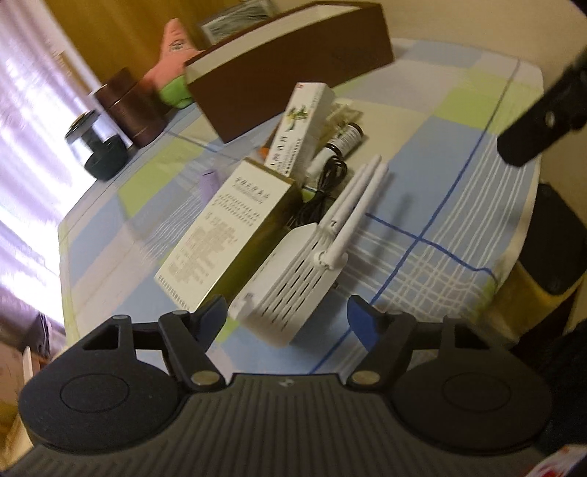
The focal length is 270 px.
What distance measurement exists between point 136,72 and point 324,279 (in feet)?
2.352

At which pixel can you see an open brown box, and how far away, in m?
[289, 62], 0.347 m

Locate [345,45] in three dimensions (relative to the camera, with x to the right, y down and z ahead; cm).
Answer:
(9.3, -29.5, 34.9)

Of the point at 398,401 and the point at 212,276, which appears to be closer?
the point at 398,401

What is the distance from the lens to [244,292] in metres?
0.198

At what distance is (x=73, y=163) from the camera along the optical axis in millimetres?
1124

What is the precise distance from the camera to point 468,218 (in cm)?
19.8

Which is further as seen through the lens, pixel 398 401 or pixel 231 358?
pixel 231 358

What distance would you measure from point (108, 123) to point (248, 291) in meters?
0.595

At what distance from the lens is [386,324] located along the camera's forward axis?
0.323ft

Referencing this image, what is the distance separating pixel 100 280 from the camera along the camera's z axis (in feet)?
1.120

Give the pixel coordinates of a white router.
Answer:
[289, 278]

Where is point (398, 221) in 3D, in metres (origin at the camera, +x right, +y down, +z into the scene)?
(0.098, -0.011, 0.225)

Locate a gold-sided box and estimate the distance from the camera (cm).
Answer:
(228, 230), 22.1 cm

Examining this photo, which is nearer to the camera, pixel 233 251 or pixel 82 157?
pixel 233 251

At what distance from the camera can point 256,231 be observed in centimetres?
21.5

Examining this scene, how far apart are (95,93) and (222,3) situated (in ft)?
1.543

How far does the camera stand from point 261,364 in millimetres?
197

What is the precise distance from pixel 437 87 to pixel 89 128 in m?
0.686

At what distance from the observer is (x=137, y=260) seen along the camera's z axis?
331 millimetres
